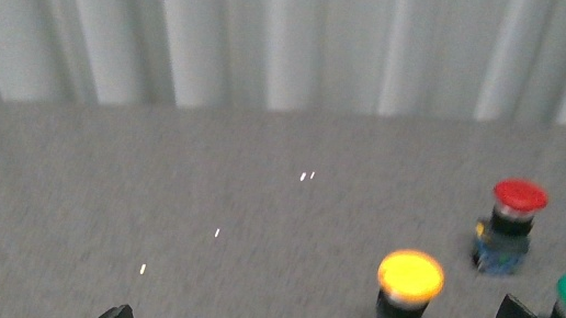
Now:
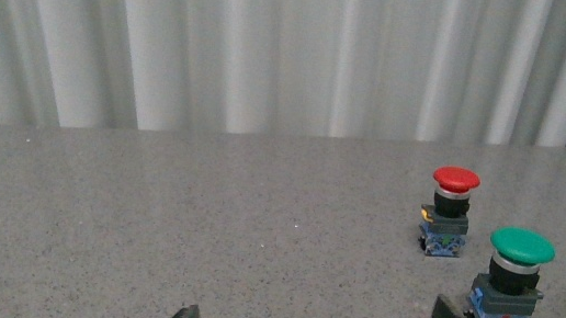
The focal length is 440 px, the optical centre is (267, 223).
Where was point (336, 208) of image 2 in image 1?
[381, 209]
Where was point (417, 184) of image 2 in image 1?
[473, 179]
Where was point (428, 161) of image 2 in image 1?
[487, 148]
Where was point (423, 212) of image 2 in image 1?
[480, 226]
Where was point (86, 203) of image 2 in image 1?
[123, 198]
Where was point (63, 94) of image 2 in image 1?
[100, 70]
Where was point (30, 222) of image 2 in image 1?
[69, 220]
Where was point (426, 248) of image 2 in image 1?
[479, 265]
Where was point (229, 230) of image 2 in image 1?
[268, 235]
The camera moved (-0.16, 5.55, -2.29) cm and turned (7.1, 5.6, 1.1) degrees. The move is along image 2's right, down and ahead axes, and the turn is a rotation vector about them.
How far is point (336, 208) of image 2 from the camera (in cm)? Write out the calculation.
In image 1: (381, 209)
Lens distortion: small
Without the rotation = (381, 209) rotated by (-7.1, -5.6, -1.1) degrees = (337, 262)
Disparity in y = 262 - 208 = 54 px
Pixels from centre = 262 - 223 = 39 px
Depth = (focal length · move down - pixels from centre · move ahead) / disparity = (440 · 5.55 - 39 · (-2.29)) / 54 = (2442 - (-89.31)) / 54 = 2531.31 / 54 = 46.9 cm
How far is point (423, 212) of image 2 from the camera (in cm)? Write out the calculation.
In image 1: (480, 226)
Lens distortion: small
Without the rotation = (480, 226) rotated by (-7.1, -5.6, -1.1) degrees = (431, 276)
Disparity in y = 276 - 212 = 64 px
Pixels from centre = 276 - 223 = 53 px
Depth = (focal length · move down - pixels from centre · move ahead) / disparity = (440 · 5.55 - 53 · (-2.29)) / 64 = (2442 - (-121.37)) / 64 = 2563.37 / 64 = 40.1 cm
